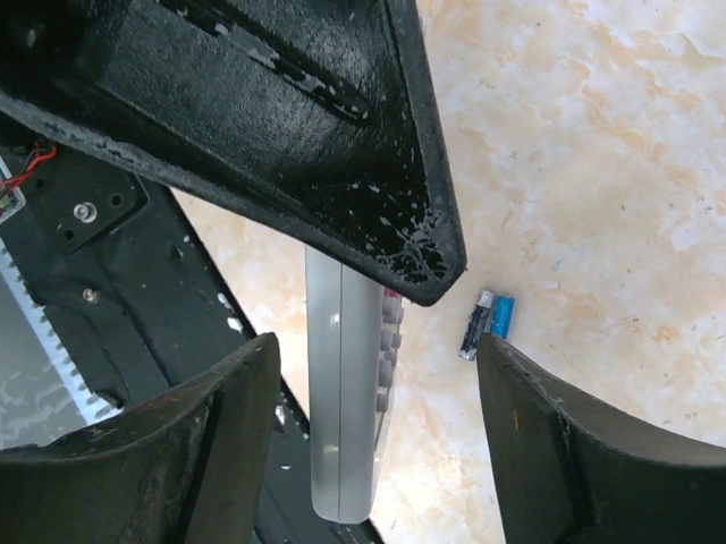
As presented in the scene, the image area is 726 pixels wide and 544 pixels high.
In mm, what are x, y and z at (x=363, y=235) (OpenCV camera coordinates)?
(0, -6, 84)

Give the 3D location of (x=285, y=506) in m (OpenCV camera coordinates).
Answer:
(-0.049, 0.148, 0.311)

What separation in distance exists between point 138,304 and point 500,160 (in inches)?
9.70

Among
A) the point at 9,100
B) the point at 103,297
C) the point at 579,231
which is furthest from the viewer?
the point at 103,297

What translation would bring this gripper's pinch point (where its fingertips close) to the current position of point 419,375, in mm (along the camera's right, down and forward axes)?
(29, 41, 147)

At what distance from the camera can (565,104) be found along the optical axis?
0.276 metres

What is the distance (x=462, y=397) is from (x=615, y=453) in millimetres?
235

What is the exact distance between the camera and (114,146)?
7.2 centimetres

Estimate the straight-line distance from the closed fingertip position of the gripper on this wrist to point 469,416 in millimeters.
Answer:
166

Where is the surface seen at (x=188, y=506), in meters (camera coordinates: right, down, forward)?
(-0.028, 0.038, 0.080)

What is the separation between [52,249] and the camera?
0.337 m

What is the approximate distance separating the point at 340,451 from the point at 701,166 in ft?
0.863

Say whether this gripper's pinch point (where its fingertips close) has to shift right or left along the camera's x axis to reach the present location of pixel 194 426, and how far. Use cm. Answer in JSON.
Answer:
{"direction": "left", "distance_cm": 3.3}

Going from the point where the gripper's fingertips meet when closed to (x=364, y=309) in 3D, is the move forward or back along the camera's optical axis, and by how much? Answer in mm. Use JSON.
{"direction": "back", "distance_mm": 47}

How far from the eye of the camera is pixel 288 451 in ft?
1.019

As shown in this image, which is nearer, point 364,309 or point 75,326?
point 364,309

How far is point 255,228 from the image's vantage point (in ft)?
1.030

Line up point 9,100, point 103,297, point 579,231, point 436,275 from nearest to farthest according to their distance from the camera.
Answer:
point 9,100, point 436,275, point 579,231, point 103,297

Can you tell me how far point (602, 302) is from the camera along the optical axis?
0.273 meters

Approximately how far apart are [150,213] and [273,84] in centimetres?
28.2

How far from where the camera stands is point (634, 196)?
269 millimetres

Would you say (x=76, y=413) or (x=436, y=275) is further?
(x=76, y=413)

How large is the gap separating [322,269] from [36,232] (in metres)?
0.317

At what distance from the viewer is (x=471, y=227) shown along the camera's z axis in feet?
0.944

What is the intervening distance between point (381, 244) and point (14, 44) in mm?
58

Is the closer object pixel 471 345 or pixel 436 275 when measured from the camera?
pixel 436 275

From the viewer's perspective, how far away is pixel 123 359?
1.069 ft
